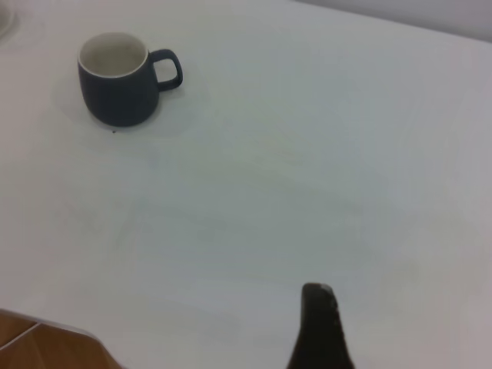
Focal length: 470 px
A gripper closing on the cup near <120, 84> needs an opening of about 4.2 inches.
The cup near <120, 84> has a depth from the camera of 21.1 inches.
